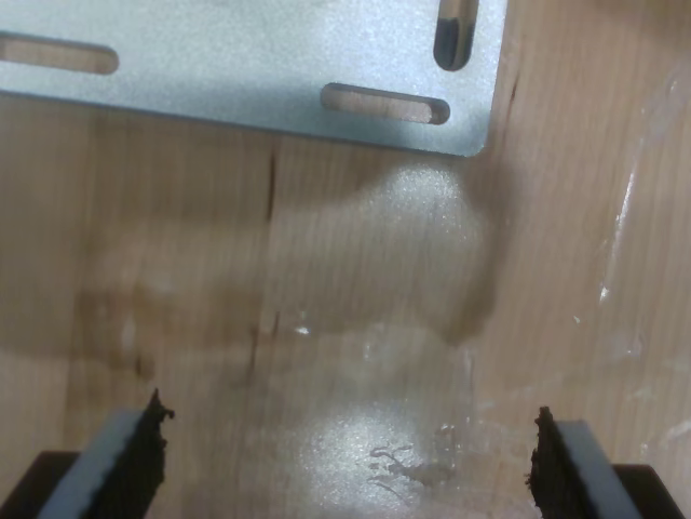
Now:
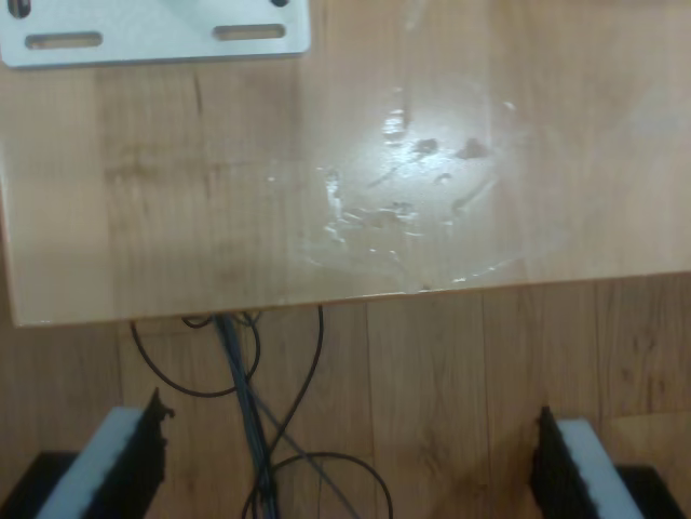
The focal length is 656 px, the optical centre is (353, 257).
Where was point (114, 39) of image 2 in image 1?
[140, 67]
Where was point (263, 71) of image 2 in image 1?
[391, 171]
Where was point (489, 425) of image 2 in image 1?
hidden
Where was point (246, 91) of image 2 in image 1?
[354, 199]
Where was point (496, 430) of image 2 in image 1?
hidden
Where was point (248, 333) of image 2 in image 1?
hidden
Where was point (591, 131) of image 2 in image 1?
out of view
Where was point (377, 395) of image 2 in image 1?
hidden
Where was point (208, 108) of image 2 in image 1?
[283, 216]
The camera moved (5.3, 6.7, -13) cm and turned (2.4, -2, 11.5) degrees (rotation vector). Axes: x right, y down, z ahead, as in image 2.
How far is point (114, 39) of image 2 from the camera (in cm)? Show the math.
Same point in image 1: (140, 67)
Lens distortion: small
With the camera's turn undone = (140, 67) rotated by (-2.4, 2, -11.5) degrees = (137, 141)
Shift in y = 141 - 39 = 102 px
Pixels from centre = 141 - 257 = -116 px
Depth = (focal length * move down - pixels from centre * move ahead) / shift = (656 * 6.7 - (-116) * (-13)) / 102 = (4395.2 - 1508) / 102 = 2887.2 / 102 = 28.3 cm
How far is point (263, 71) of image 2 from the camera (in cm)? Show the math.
Same point in image 1: (391, 171)
Lens distortion: small
With the camera's turn undone = (391, 171) rotated by (-2.4, 2, -11.5) degrees = (399, 190)
Shift in x = 399 - 263 = 136 px
Pixels from centre = 399 - 353 = 46 px
Depth = (focal length * move right - pixels from centre * move ahead) / shift = (656 * 5.3 - 46 * (-13)) / 136 = (3476.8 - (-598)) / 136 = 4074.8 / 136 = 30.0 cm
